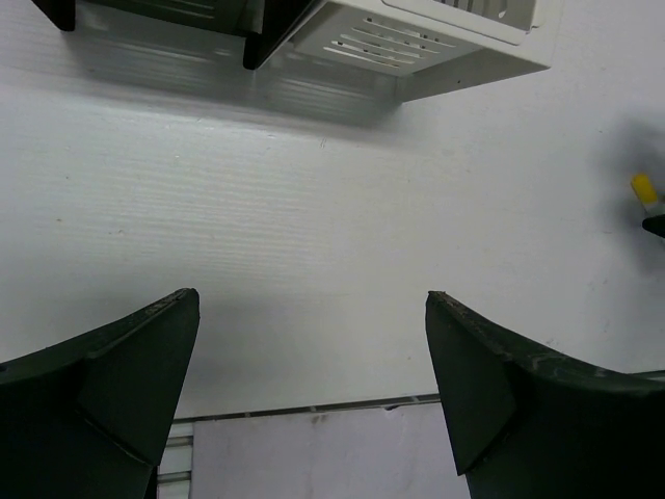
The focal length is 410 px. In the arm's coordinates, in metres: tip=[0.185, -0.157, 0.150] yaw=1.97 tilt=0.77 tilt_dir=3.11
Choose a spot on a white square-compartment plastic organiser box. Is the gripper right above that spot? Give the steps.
White square-compartment plastic organiser box: at (440, 46)
Spot straight below the gripper: (240, 240)
Error right in the image ≈ 0.083 m
Error up in the image ≈ 0.106 m
Image right, in the arm's axes = (cos(yaw), sin(yaw)) = (cos(1.97), sin(1.97)) = (-0.389, 0.921)
Image up, in the arm's axes = (-sin(yaw), cos(yaw)) = (-0.921, -0.389)
Move = error right × image right + error up × image up = 0.083 × (-0.389, 0.921) + 0.106 × (-0.921, -0.389) = (-0.130, 0.035) m
Target = tip + move = (0.185, -0.157) + (-0.130, 0.035) = (0.055, -0.122) m
Length of the move = √((-0.130)² + 0.035²) = 0.135 m
Lined up (within 0.02 m)? 0.135 ≥ 0.02, so no
